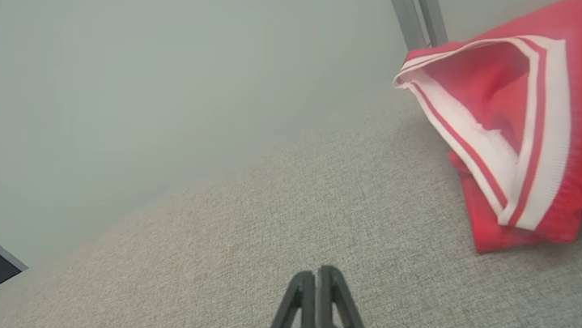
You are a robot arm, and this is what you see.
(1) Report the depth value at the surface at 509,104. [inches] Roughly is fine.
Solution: About 7 inches.
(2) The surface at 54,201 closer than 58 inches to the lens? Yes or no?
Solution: Yes.
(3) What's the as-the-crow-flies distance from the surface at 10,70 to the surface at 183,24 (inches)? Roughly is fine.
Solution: About 12 inches.
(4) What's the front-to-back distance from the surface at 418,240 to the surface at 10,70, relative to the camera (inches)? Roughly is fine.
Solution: About 19 inches.
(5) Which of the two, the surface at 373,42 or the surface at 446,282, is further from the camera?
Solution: The surface at 373,42.
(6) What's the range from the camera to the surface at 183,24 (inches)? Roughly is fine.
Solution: About 27 inches.
